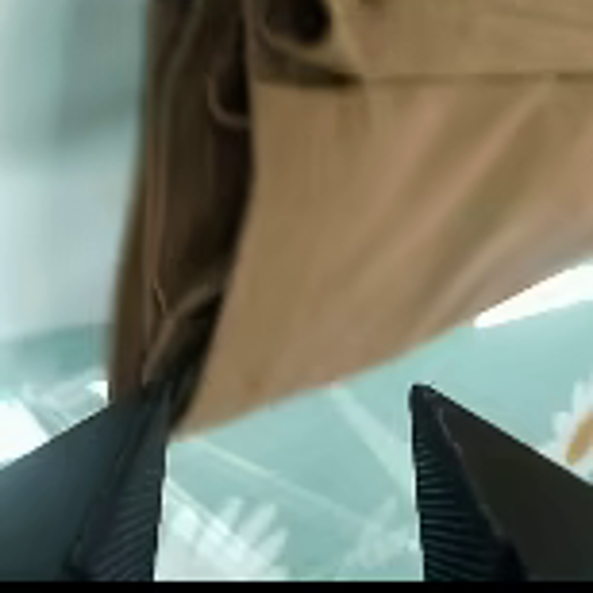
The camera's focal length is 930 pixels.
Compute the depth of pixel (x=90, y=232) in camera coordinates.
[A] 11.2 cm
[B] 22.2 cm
[B]
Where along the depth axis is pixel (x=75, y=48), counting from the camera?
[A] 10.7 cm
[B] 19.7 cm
[B]
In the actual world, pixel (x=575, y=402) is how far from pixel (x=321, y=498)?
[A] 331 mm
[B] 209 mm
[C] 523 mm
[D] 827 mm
[B]
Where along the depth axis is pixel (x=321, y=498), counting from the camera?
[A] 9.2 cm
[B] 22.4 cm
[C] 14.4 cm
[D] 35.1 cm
[D]
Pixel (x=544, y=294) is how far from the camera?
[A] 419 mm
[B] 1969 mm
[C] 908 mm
[A]
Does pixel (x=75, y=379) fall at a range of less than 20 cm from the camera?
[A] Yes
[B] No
[B]
